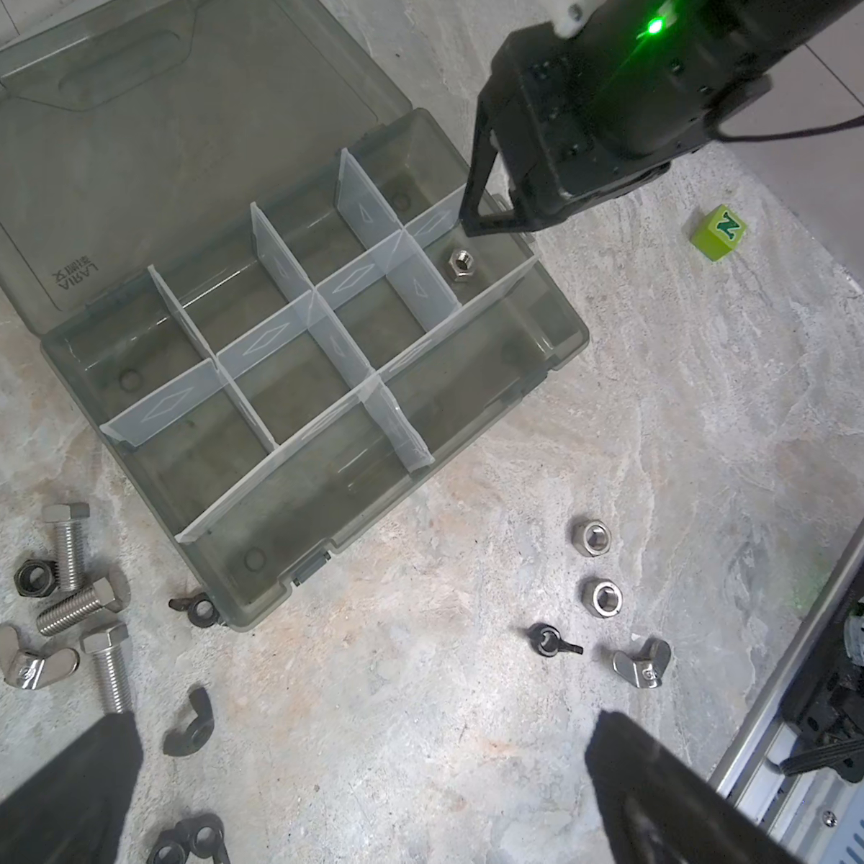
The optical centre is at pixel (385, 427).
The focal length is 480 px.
Q1. With the camera at the origin and axes x right, y down, z forward, what are the coordinates of the black wing nut in centimeters?
A1. (-10.1, 15.7, 29.5)

